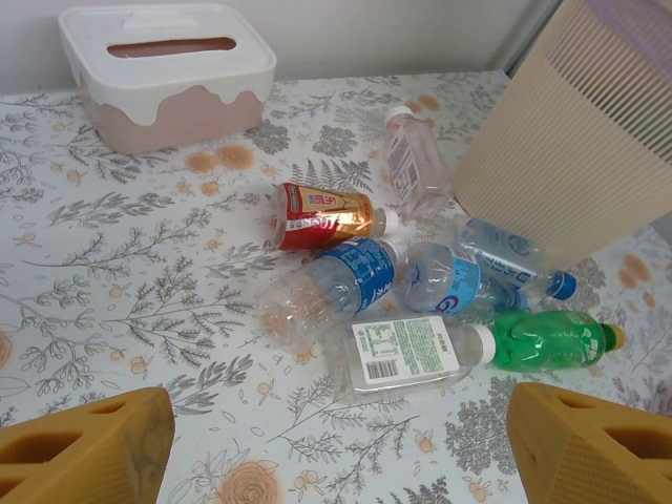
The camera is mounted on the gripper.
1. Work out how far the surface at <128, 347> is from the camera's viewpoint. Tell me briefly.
Depth: 329 mm.
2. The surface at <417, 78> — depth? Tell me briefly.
It's roughly 707 mm from the lens.
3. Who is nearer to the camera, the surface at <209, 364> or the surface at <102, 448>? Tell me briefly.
The closer one is the surface at <102, 448>.
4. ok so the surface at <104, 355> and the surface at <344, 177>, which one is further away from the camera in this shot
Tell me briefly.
The surface at <344, 177> is the farther one.
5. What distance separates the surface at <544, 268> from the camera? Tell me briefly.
Roughly 486 mm.
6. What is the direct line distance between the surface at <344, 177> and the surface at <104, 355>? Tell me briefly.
approx 323 mm
